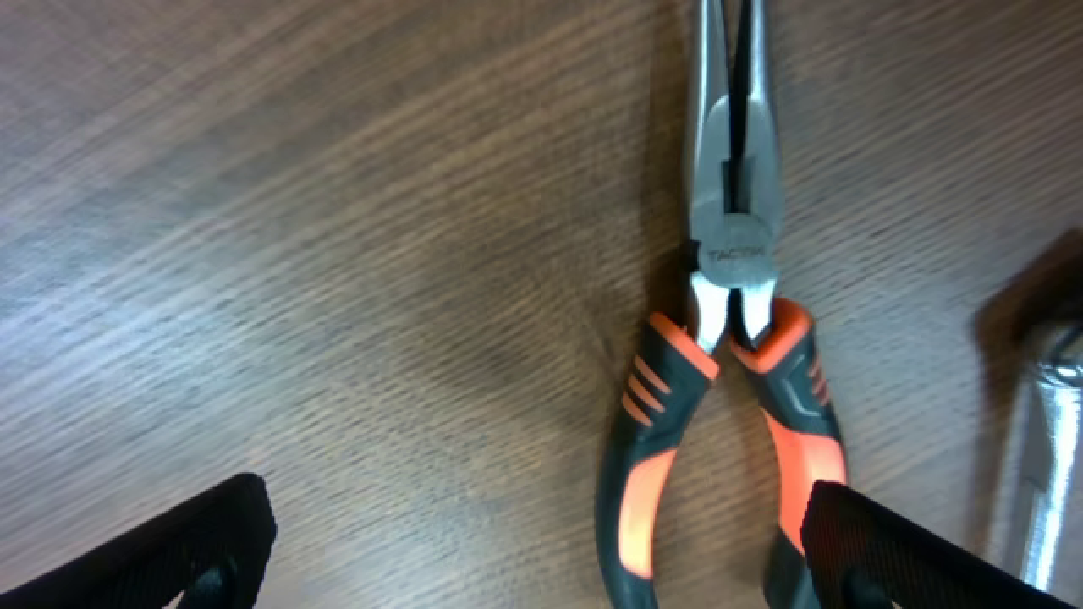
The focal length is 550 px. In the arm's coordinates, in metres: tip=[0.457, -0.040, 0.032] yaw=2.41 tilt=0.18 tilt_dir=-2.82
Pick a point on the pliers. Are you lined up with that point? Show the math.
Pliers: at (731, 141)
Spot straight below the gripper: (521, 394)
Error right in the picture ≈ 0.044 m
Error up in the picture ≈ 0.061 m
Picture right, in the arm's axes = (cos(yaw), sin(yaw)) = (cos(2.41), sin(2.41)) = (-0.744, 0.668)
Picture up, in the arm's axes = (-sin(yaw), cos(yaw)) = (-0.668, -0.744)
Move = error right × picture right + error up × picture up = 0.044 × (-0.744, 0.668) + 0.061 × (-0.668, -0.744) = (-0.073, -0.016) m
Goal = tip + move = (0.457, -0.040) + (-0.073, -0.016) = (0.384, -0.056) m
Distance to move = √((-0.073)² + (-0.016)²) = 0.075 m
Lined up (within 0.02 m)? 0.075 ≥ 0.02, so no
